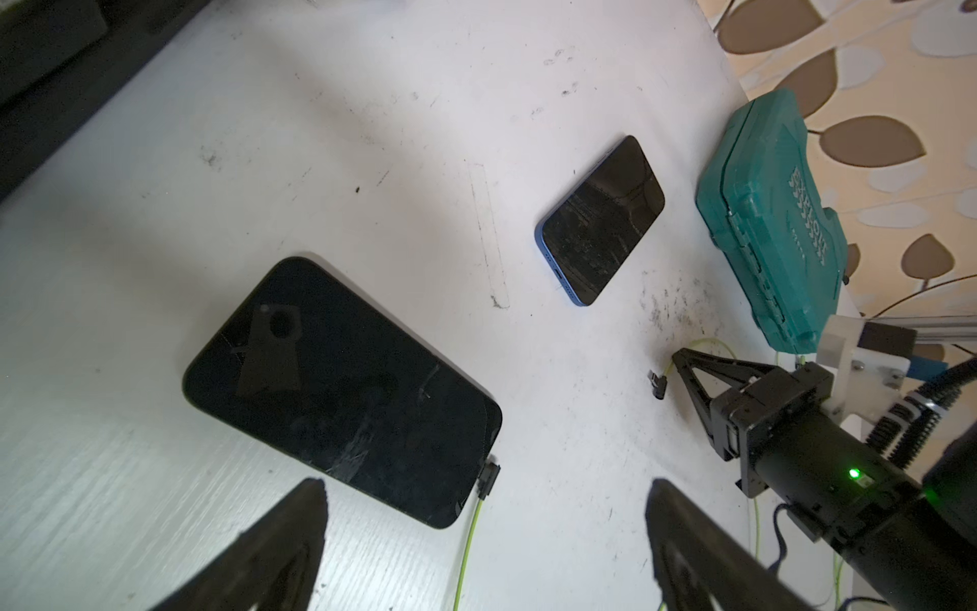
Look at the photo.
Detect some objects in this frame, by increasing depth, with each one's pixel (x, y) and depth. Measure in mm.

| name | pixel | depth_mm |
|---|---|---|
| black smartphone | [305, 367] | 158 |
| black smartphone | [587, 237] | 260 |
| teal plastic case | [757, 198] | 323 |

